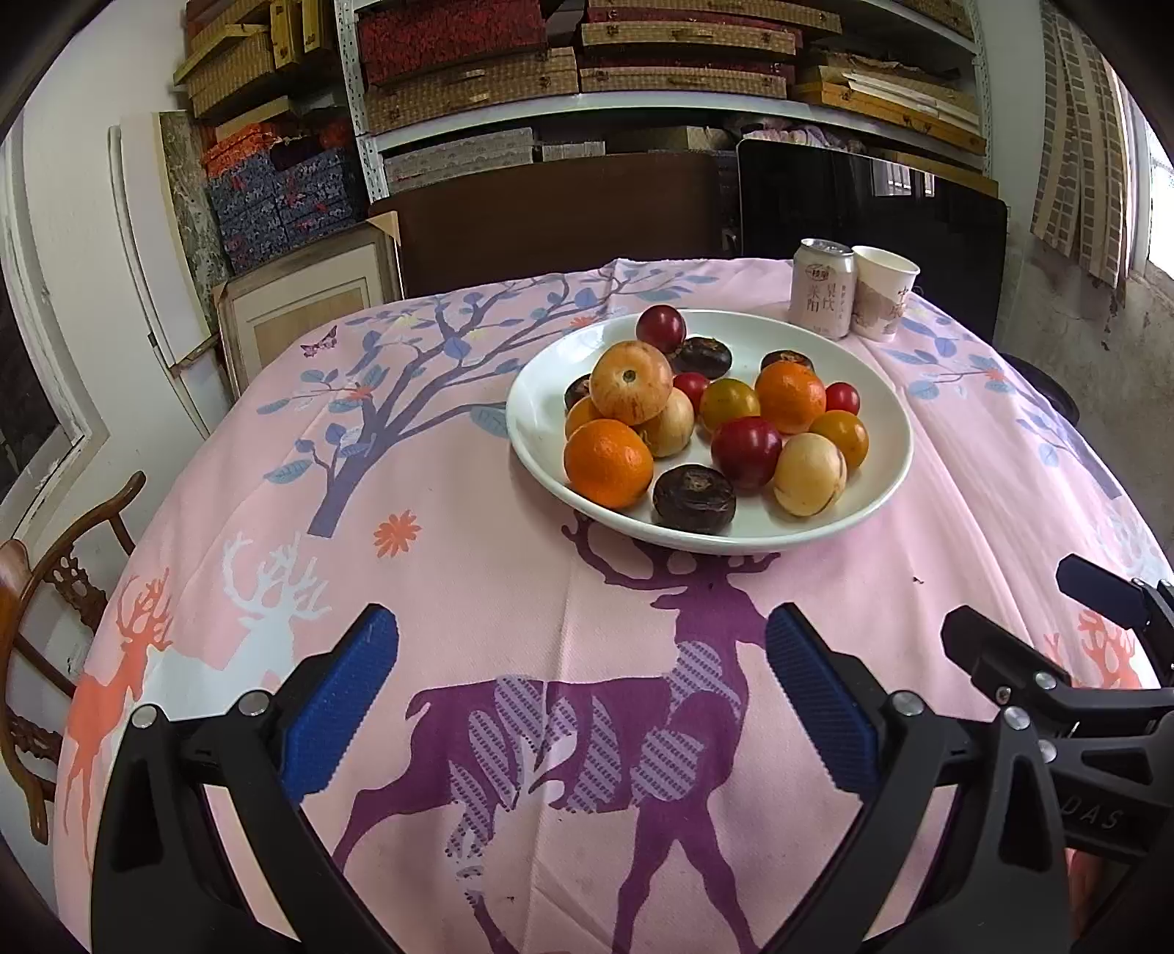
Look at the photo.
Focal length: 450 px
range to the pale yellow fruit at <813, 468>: 19 cm
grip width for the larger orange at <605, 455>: 4 cm
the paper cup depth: 32 cm
